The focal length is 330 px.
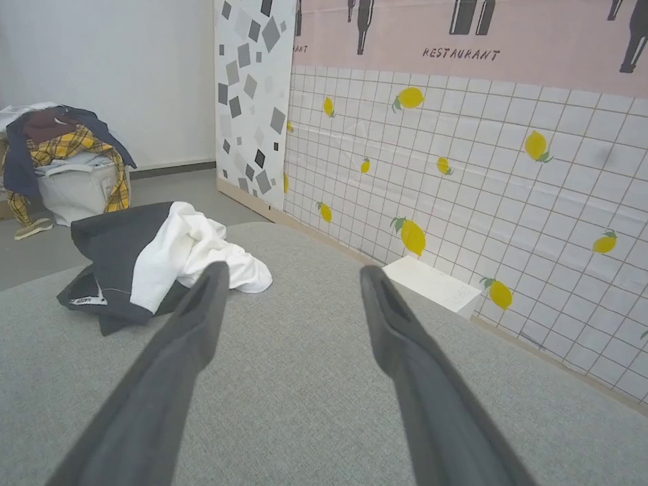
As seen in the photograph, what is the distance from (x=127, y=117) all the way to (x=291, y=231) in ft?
4.886

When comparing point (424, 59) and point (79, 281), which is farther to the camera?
point (424, 59)

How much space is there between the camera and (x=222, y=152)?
1.506m

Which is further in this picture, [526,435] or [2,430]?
[526,435]

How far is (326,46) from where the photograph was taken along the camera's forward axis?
967 millimetres

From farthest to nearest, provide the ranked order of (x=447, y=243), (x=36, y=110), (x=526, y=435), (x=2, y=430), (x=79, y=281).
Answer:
(x=36, y=110) > (x=447, y=243) > (x=79, y=281) > (x=526, y=435) > (x=2, y=430)

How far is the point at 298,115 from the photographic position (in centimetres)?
112.0

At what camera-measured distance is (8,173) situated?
985 millimetres

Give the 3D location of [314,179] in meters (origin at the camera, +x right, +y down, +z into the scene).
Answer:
(-0.036, -0.216, 1.147)

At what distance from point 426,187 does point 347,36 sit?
467 millimetres

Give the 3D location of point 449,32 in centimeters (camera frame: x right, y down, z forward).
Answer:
(27.1, -45.7, 74.4)

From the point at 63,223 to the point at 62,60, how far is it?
72.9 cm

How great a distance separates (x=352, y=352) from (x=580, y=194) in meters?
0.611

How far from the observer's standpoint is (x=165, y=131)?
170.7 centimetres

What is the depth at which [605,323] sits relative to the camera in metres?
0.693

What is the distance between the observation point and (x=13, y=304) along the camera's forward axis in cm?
31.4

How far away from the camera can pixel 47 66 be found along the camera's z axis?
1.230m

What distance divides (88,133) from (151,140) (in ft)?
2.008

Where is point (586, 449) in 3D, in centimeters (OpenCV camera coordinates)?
(19.1, 15.1, 25.7)

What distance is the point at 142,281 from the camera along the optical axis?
0.960 ft

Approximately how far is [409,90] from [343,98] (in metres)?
0.212

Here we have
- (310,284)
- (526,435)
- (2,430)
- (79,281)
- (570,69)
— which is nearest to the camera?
(2,430)

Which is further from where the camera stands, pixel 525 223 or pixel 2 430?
pixel 525 223
